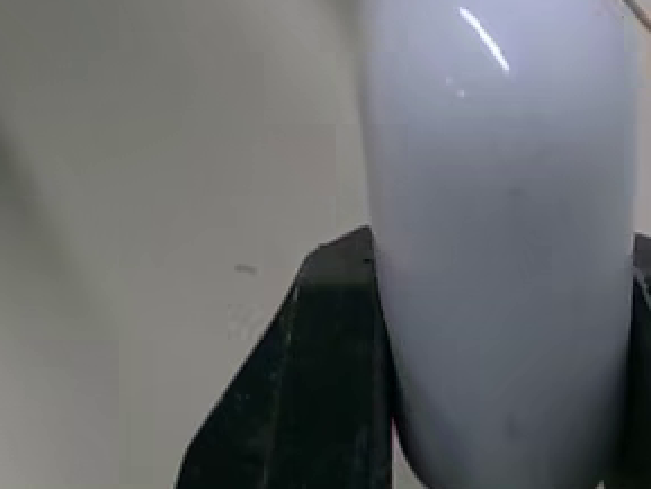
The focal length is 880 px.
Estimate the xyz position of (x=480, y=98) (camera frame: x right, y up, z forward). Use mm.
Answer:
(11, 11, 62)

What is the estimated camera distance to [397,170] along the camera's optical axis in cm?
6.8

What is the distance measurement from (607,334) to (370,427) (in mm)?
21

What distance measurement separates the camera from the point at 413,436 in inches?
2.95

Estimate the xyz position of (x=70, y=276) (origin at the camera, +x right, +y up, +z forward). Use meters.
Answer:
(-0.048, -0.005, 0.174)

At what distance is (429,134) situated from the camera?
65mm

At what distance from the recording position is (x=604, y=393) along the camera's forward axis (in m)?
0.071

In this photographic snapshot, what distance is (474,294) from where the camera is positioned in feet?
0.220

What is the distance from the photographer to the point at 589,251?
0.216ft

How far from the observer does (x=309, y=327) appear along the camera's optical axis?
0.071 meters

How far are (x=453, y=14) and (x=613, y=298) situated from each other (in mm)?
26

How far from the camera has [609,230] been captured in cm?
6.6

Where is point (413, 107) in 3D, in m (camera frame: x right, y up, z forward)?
(0.007, 0.010, 0.065)

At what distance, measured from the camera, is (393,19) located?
0.067 metres
